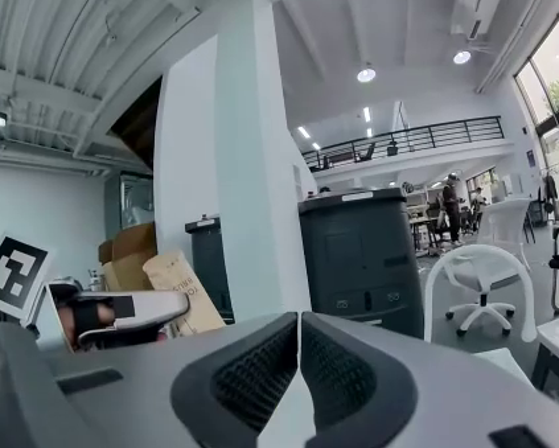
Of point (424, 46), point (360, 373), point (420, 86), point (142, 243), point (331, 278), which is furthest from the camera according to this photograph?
point (420, 86)

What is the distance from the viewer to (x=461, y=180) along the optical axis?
178.10 inches

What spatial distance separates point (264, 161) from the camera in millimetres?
607

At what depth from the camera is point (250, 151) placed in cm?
62.5

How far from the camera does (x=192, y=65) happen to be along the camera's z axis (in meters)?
1.37

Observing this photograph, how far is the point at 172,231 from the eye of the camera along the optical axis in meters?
1.25

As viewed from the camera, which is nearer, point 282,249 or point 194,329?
point 194,329

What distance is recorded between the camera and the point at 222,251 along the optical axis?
41.55 inches

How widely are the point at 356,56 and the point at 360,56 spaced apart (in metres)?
0.10

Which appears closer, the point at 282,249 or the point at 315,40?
the point at 282,249

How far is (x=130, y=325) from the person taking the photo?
0.462 feet

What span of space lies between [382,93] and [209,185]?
571.2 cm

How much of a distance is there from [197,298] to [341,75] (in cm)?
616.5

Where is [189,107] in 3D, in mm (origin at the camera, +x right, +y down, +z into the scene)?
(-712, -886, 1368)

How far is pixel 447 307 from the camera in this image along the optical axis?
4.550ft

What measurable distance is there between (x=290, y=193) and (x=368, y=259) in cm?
42.2

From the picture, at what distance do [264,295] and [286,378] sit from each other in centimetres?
53.2

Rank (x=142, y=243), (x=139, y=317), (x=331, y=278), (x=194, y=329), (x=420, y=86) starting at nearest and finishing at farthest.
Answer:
(x=139, y=317) → (x=194, y=329) → (x=331, y=278) → (x=142, y=243) → (x=420, y=86)

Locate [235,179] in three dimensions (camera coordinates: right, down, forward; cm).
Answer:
(-14.5, -14.7, 64.8)

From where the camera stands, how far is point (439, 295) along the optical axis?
169.4 cm

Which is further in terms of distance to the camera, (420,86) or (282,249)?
(420,86)

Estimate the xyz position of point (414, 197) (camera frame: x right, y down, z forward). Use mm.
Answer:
(3806, -742, 4892)

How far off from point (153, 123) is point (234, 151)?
2.14 metres
